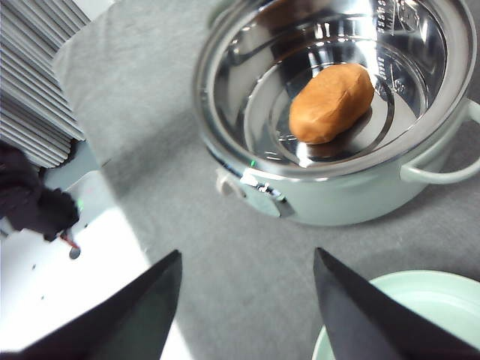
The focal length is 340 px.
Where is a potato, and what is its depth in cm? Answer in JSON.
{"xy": [337, 97], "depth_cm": 31.1}
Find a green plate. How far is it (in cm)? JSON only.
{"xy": [445, 298], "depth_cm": 30.0}
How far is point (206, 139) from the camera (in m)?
0.31
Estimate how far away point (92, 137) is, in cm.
54.2
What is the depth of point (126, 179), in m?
0.49
